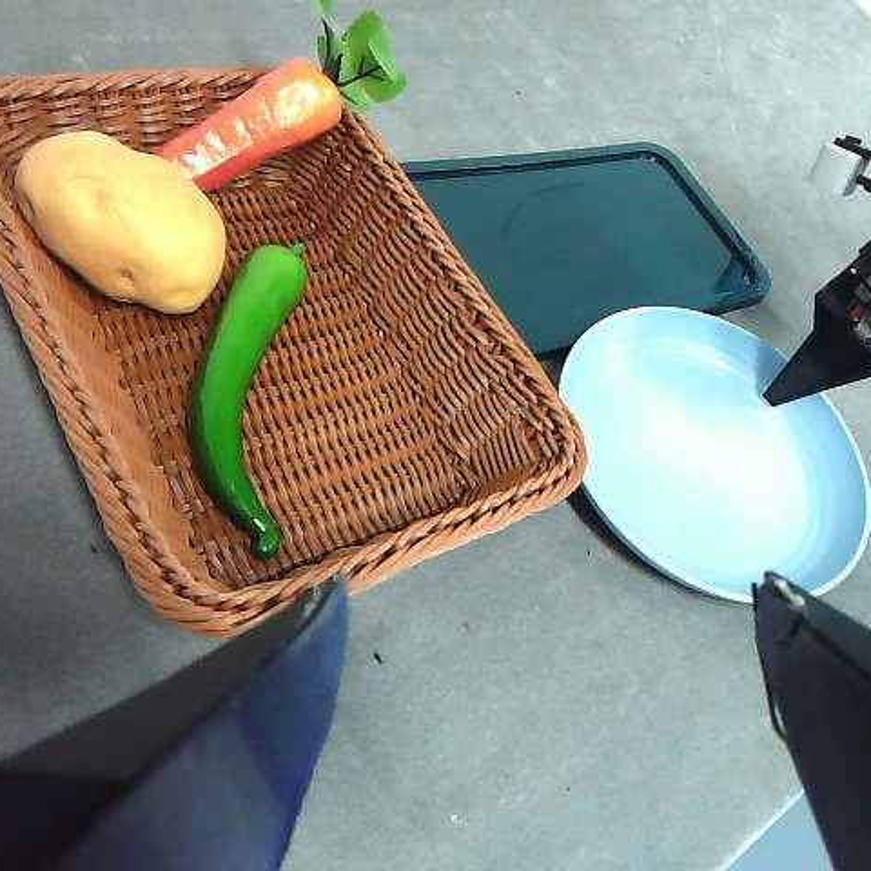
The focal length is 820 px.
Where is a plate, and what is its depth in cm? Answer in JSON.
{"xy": [704, 456], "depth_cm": 49.1}
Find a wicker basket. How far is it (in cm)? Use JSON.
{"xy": [489, 389], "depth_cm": 40.6}
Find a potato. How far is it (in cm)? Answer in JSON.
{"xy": [120, 222], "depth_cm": 35.1}
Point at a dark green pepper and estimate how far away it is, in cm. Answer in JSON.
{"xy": [234, 389], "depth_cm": 36.6}
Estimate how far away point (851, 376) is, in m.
0.482
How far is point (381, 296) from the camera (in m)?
0.444
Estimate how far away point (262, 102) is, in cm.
41.7
